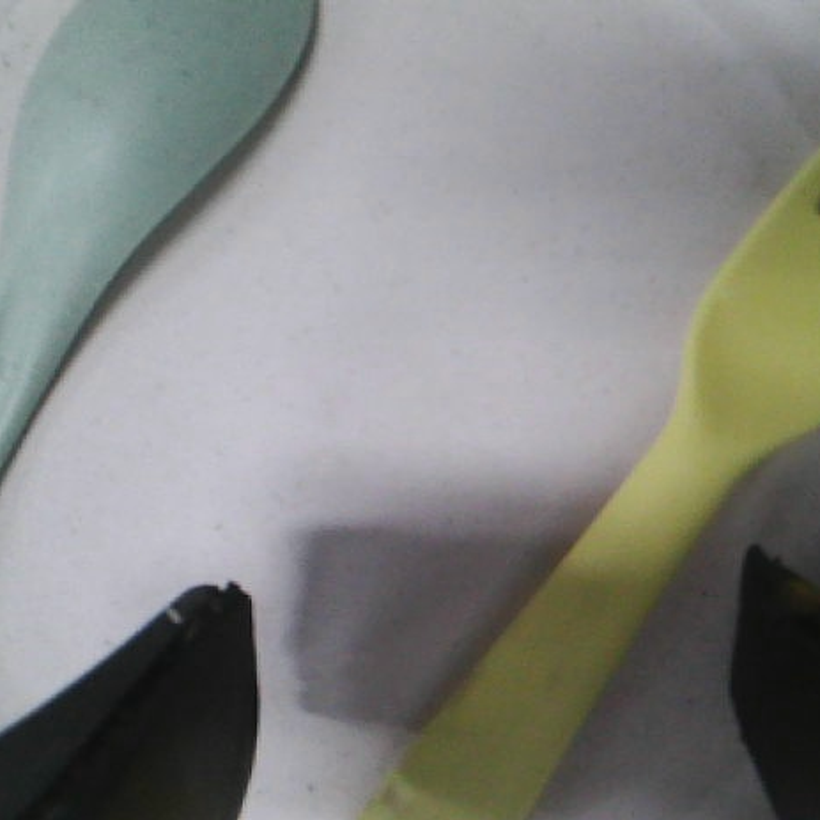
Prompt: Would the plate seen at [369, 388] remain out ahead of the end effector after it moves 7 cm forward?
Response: no

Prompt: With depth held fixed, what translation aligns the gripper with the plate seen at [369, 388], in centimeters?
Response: left by 1.9 cm, then up by 2.6 cm

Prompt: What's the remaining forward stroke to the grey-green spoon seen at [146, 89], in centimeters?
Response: 3.4 cm

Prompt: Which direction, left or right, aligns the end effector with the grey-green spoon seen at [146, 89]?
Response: left

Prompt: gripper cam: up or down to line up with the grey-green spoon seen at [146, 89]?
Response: up

